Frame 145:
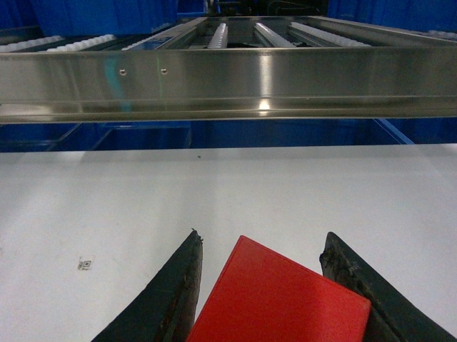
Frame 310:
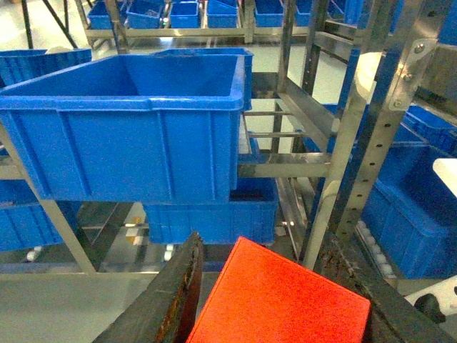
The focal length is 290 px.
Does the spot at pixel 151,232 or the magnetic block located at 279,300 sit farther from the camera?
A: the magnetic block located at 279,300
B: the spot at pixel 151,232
B: the spot at pixel 151,232

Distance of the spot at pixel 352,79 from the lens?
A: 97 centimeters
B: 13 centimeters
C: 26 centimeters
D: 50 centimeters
D: 50 centimeters

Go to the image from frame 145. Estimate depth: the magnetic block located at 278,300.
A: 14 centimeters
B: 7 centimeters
B: 7 centimeters

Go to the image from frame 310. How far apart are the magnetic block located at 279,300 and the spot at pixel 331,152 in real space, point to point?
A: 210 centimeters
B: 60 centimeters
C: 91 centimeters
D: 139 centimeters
B: 60 centimeters

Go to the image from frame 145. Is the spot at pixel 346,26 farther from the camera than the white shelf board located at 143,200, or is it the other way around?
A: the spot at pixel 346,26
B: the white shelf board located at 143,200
A: the spot at pixel 346,26

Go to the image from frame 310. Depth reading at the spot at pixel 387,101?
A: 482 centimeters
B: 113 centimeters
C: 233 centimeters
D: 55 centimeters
D: 55 centimeters

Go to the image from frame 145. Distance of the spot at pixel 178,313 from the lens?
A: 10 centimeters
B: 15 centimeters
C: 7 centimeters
C: 7 centimeters

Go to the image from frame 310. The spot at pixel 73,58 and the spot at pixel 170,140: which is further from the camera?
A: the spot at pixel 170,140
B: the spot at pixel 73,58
B: the spot at pixel 73,58

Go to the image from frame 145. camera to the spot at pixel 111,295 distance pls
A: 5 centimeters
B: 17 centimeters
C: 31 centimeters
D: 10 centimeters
C: 31 centimeters

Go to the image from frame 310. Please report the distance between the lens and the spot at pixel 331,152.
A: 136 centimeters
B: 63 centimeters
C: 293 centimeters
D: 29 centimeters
B: 63 centimeters

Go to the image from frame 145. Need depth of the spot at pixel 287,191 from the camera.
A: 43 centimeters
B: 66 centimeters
A: 43 centimeters

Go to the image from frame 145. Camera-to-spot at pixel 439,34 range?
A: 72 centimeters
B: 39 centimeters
A: 72 centimeters

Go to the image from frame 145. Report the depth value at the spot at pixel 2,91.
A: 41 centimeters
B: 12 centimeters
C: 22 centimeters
A: 41 centimeters

